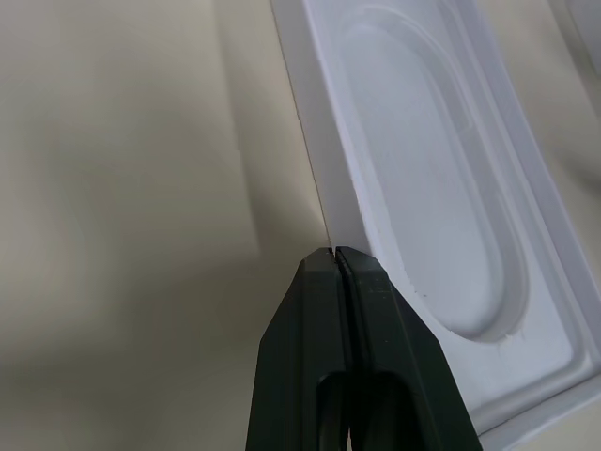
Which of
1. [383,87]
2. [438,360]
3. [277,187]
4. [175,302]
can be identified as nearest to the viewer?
[438,360]

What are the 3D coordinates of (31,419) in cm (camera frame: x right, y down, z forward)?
(-5.1, 3.7, 6.9)

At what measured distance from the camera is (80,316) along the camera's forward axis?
77 mm

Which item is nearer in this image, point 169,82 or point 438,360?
point 438,360

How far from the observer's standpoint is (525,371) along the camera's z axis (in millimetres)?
129

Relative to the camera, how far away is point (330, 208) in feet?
0.36

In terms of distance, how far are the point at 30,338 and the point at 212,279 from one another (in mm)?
38

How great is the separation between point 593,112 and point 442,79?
0.431 ft

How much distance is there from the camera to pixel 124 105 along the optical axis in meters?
0.10

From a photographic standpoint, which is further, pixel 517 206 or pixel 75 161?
pixel 517 206

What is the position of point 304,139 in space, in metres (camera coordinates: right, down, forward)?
(0.001, -0.028, 0.119)

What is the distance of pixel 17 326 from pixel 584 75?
318 millimetres

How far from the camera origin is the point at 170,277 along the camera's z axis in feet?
0.28

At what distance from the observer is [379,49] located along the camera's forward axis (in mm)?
159

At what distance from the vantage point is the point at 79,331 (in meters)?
0.08

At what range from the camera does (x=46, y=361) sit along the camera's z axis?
72mm

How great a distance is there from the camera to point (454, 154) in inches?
6.38

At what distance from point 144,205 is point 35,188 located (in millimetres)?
23

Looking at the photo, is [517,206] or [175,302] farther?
[517,206]

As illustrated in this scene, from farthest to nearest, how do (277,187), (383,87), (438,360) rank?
(383,87) > (277,187) > (438,360)

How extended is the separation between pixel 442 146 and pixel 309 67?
7.4 centimetres

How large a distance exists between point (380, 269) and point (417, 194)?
0.07 m

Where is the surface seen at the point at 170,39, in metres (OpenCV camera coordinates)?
(-0.038, -0.055, 0.107)
